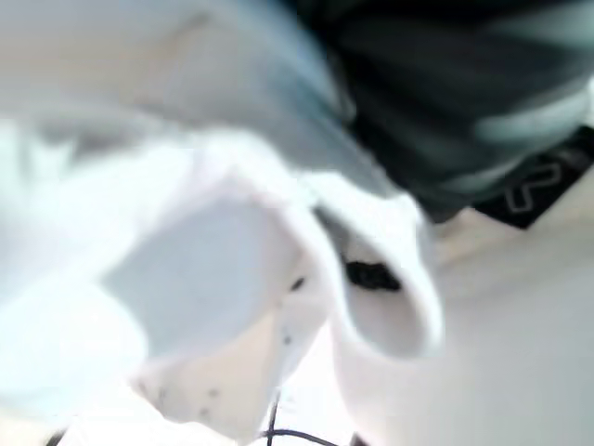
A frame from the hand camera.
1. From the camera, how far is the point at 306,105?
6.6cm
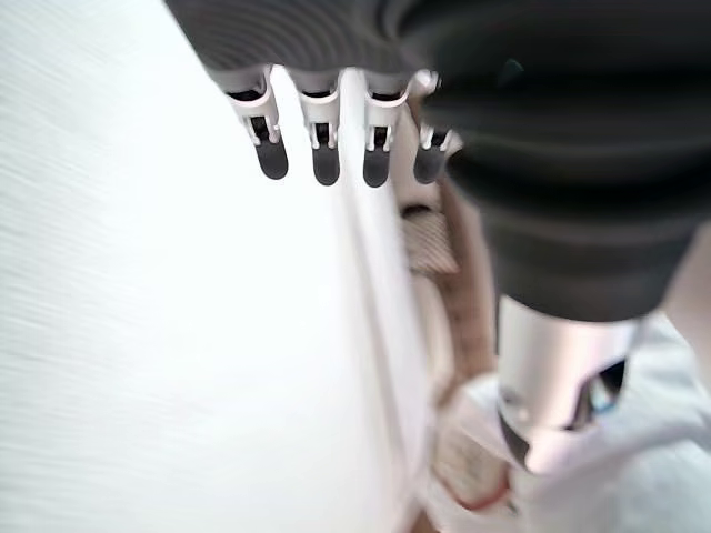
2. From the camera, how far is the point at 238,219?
49.5cm
